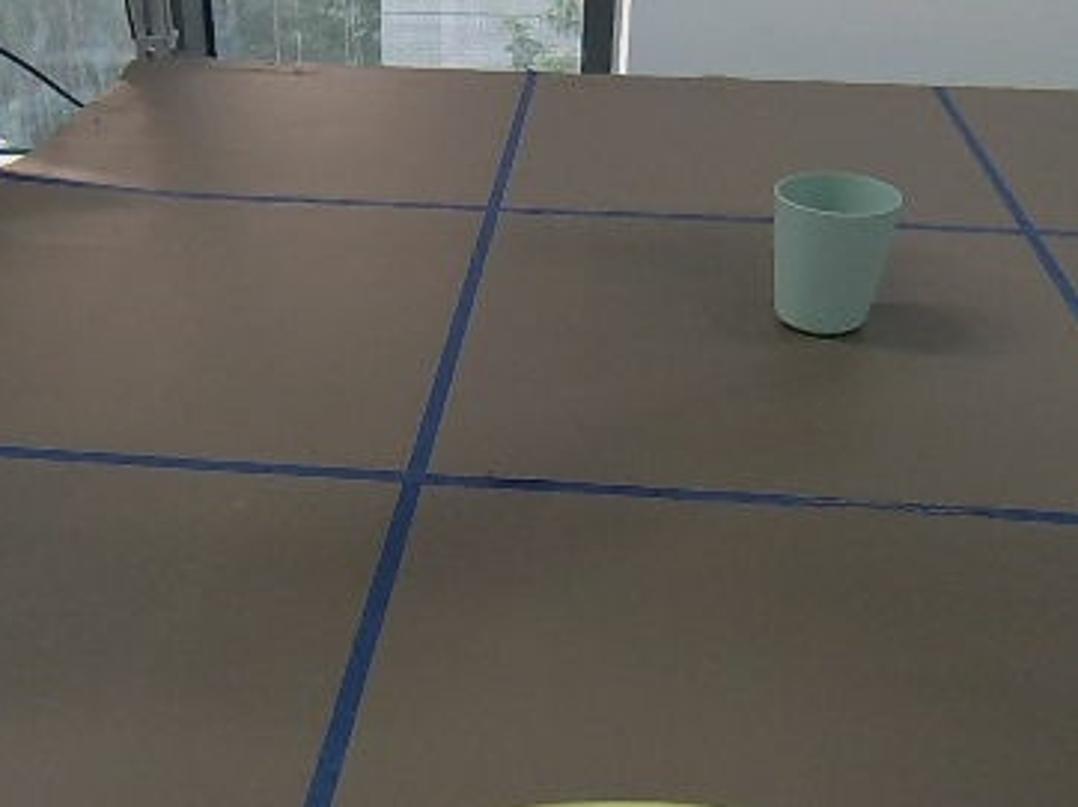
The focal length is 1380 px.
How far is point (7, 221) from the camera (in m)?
1.011
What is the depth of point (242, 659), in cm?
58.3
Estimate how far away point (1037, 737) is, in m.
0.549
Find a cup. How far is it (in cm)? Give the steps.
Location: (835, 218)
Endpoints: (838, 174), (838, 335)
Apparent span = 335 − 174 = 161 px
Real span ≈ 10.4 cm
Distance = focal length × real span ÷ apparent span = 1380 × 10.4 ÷ 161 = 89.1 cm
